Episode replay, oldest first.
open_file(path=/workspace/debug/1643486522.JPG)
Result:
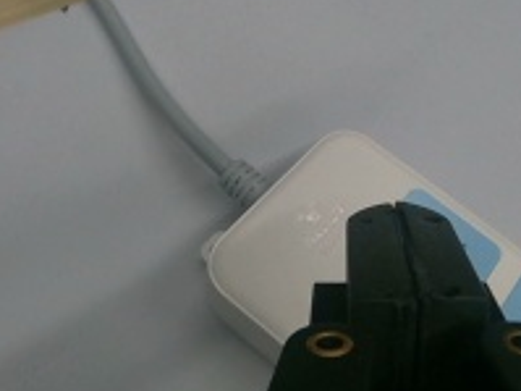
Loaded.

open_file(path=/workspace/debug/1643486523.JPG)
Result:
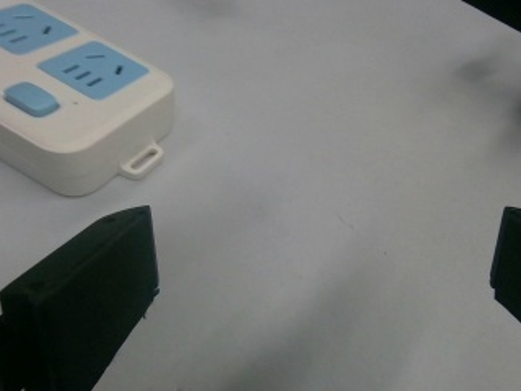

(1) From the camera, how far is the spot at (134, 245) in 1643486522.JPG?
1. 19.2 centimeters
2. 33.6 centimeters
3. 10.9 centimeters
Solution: 1. 19.2 centimeters
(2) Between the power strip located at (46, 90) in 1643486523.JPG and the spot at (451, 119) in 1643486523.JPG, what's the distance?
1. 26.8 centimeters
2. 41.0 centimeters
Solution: 1. 26.8 centimeters
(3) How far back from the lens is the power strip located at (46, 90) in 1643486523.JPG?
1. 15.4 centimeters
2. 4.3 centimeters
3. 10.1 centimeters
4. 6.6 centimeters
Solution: 1. 15.4 centimeters
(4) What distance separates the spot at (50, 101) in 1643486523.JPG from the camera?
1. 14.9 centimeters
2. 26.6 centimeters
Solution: 1. 14.9 centimeters
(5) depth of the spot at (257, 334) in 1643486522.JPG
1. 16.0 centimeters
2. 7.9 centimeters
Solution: 1. 16.0 centimeters
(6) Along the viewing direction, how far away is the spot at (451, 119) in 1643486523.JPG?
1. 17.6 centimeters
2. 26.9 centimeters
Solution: 2. 26.9 centimeters
